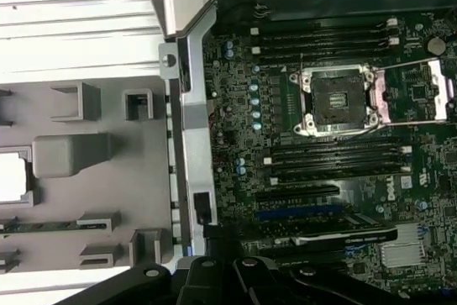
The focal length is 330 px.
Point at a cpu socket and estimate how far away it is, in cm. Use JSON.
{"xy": [336, 104], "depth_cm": 35.8}
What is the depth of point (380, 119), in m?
0.359
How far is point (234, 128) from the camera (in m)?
0.359
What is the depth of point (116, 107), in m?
0.370
